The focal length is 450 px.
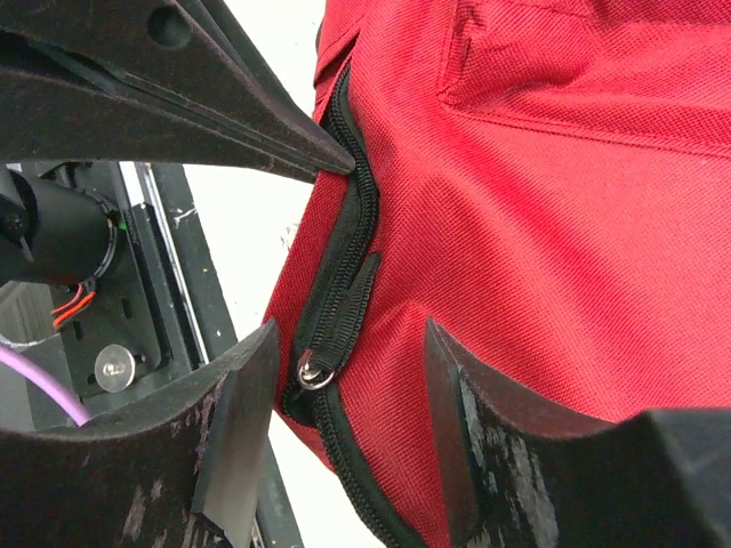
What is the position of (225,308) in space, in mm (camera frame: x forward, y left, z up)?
(290, 93, -21)

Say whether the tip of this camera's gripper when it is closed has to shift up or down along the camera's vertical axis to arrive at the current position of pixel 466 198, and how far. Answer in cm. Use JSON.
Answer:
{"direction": "up", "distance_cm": 4.5}

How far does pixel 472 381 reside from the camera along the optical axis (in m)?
0.093

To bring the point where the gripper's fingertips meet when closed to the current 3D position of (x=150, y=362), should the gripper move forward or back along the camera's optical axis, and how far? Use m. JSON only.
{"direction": "forward", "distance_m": 0.133}

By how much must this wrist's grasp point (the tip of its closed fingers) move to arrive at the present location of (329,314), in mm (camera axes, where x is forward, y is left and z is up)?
(3, 7, 7)

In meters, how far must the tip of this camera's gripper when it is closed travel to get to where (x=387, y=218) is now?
0.041

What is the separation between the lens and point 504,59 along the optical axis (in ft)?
0.459

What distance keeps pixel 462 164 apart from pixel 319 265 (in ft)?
0.194

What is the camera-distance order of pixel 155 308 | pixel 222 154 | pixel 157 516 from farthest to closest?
pixel 155 308 → pixel 222 154 → pixel 157 516

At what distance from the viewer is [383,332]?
0.498ft

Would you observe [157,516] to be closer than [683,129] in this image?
Yes

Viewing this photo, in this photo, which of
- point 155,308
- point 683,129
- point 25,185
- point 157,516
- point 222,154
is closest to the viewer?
point 157,516

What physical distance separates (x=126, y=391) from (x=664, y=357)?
29.4cm

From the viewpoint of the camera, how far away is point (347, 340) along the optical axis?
0.489 feet

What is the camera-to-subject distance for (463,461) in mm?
85

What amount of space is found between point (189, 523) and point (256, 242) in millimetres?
216

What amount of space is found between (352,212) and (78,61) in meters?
0.089

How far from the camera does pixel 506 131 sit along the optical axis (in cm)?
15.4

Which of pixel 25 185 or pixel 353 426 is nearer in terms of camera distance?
pixel 353 426

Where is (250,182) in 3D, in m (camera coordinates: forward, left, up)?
(0.284, 0.075, 0.060)

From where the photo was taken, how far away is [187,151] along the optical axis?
11.4 cm

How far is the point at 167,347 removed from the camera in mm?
287

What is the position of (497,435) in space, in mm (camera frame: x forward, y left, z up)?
(64, -18, -23)

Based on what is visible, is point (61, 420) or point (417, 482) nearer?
point (417, 482)

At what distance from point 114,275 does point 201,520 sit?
0.259 m

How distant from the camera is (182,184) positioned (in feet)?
0.978
